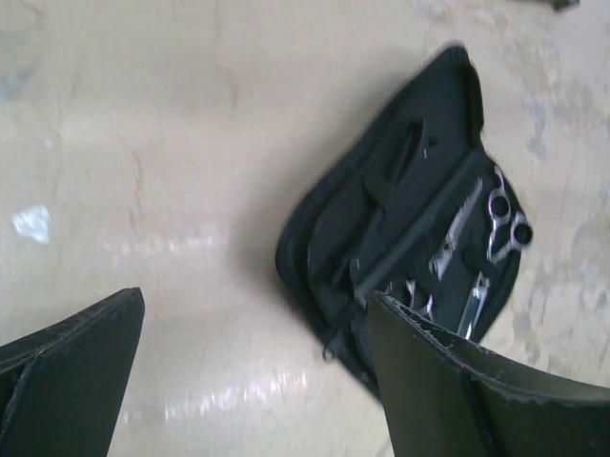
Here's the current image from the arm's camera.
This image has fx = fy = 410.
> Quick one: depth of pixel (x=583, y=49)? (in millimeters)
Roughly 462 millimeters from the viewpoint.
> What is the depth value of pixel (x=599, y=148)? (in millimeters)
Its depth is about 455 millimeters.
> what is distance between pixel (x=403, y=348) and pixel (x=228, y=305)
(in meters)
That's roughly 0.150 meters.
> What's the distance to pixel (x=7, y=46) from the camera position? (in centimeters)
That's 19.4 centimeters.
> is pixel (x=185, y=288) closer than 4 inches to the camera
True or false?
false
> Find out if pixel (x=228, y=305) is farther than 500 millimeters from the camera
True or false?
false
